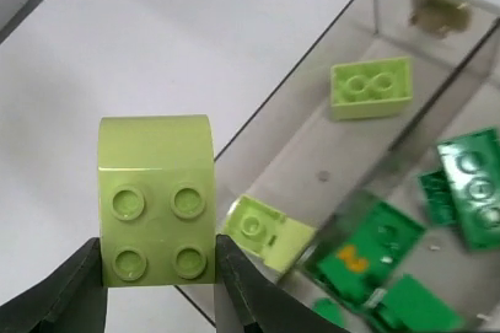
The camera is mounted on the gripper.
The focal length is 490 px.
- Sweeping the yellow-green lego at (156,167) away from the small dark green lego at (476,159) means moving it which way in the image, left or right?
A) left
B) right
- A) left
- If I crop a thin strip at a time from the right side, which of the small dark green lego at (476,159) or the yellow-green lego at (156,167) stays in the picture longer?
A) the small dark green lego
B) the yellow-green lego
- B) the yellow-green lego
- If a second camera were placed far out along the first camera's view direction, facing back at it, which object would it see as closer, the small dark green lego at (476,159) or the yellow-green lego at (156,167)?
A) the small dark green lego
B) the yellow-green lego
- A) the small dark green lego
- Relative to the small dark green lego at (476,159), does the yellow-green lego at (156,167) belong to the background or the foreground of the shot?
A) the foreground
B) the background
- A) the foreground
